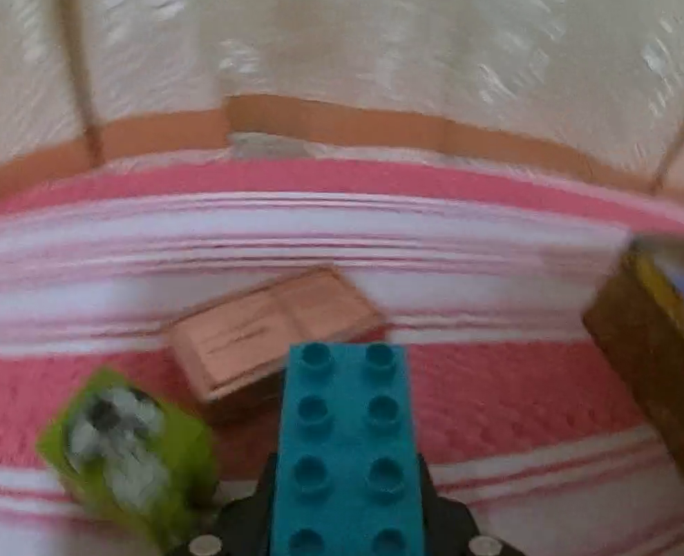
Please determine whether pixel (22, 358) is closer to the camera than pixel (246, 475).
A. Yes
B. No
B. No
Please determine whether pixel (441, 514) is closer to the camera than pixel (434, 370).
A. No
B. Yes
B. Yes
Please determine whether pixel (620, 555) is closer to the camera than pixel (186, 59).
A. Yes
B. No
A. Yes
